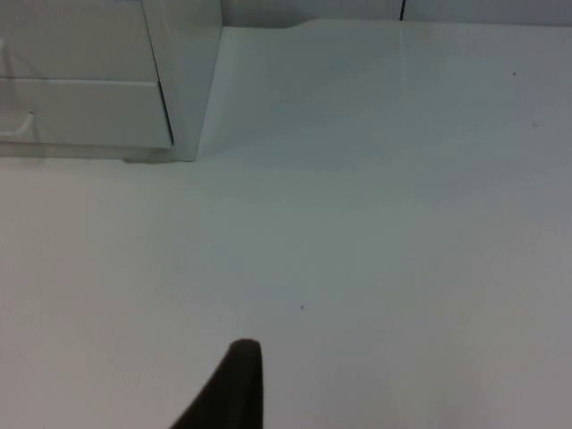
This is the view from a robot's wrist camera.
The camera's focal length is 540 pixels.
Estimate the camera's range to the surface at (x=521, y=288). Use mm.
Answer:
454 millimeters
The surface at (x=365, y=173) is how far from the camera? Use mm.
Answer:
541 millimeters
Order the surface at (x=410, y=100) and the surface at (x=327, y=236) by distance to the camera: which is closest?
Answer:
The surface at (x=327, y=236)
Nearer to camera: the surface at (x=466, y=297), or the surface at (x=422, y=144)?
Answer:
The surface at (x=466, y=297)
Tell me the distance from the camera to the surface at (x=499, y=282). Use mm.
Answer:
458 millimeters
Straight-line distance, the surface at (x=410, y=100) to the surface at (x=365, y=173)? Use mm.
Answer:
131 millimeters
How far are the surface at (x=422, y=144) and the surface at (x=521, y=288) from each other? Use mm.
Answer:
186 millimeters
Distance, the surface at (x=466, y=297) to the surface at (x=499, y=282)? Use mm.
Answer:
33 millimeters
